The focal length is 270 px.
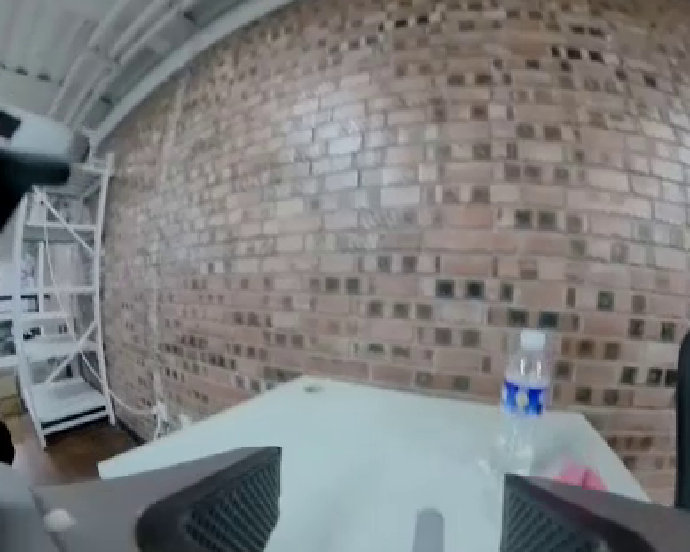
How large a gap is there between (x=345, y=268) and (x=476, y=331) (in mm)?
393

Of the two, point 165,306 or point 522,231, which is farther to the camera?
point 165,306

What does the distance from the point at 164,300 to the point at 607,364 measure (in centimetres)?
167.2

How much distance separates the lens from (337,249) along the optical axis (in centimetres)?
77.9

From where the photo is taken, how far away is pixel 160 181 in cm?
127.0

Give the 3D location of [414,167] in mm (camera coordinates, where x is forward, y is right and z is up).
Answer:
(697, 178, 296)

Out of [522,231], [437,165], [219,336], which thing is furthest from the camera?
[219,336]

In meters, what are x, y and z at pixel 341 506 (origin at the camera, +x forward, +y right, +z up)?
(0.258, -0.014, -0.284)

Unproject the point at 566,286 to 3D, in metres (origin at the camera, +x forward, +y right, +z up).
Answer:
(0.503, 0.516, -0.005)

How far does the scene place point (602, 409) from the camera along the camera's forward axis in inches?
16.45

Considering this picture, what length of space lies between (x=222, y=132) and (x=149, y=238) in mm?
663

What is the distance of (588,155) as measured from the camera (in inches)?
19.51

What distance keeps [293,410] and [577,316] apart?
2.300 feet

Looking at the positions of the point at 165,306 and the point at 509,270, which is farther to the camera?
the point at 165,306

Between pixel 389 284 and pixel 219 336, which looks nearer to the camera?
pixel 389 284

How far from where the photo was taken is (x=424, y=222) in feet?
2.21

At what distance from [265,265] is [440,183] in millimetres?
595

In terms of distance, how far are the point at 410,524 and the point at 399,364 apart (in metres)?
0.46

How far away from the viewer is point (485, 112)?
0.62 m

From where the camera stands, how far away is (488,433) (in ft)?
1.37

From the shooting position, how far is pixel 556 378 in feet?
1.60

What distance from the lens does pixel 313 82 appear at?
2.873 feet

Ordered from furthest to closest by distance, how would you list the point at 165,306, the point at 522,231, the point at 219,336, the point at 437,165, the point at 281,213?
the point at 165,306
the point at 219,336
the point at 281,213
the point at 437,165
the point at 522,231
